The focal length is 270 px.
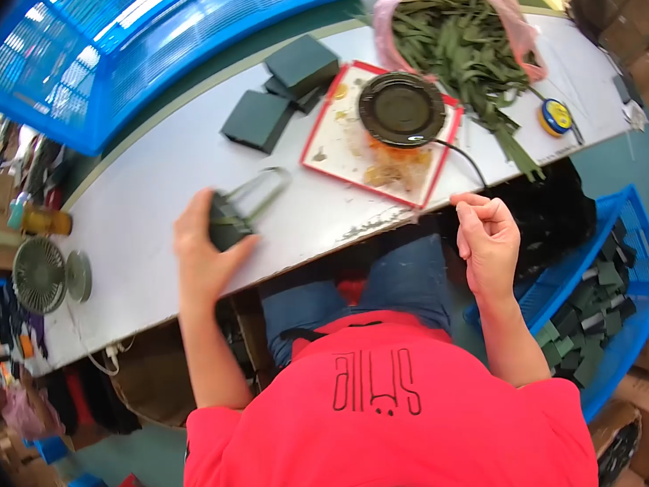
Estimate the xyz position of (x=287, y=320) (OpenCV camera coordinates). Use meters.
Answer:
(-0.075, 0.149, 0.513)

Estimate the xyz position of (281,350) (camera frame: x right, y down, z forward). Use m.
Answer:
(-0.089, 0.208, 0.502)

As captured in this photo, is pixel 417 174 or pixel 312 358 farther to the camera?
pixel 417 174

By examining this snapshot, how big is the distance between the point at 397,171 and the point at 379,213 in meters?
0.07

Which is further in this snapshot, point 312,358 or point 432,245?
point 432,245

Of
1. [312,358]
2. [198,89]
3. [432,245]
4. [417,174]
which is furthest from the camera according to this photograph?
[432,245]

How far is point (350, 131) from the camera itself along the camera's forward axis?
0.39 metres

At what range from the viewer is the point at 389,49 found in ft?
1.21

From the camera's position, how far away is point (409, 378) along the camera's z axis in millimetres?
228

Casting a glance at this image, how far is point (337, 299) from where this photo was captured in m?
0.56

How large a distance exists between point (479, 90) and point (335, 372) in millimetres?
458

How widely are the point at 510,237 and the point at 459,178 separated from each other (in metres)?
0.18

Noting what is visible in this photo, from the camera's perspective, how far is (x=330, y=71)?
1.199 feet

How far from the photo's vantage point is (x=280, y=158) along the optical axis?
40.7cm

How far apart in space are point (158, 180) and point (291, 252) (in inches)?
11.81

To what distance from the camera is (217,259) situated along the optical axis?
0.32 meters

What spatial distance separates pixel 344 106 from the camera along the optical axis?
1.278 feet

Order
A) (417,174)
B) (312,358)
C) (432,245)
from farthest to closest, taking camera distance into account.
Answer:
(432,245), (417,174), (312,358)

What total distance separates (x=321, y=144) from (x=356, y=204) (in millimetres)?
109

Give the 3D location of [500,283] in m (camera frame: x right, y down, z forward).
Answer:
(0.187, 0.044, 0.245)

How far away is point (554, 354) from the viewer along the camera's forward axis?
1.932 ft

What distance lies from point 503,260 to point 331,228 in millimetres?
234
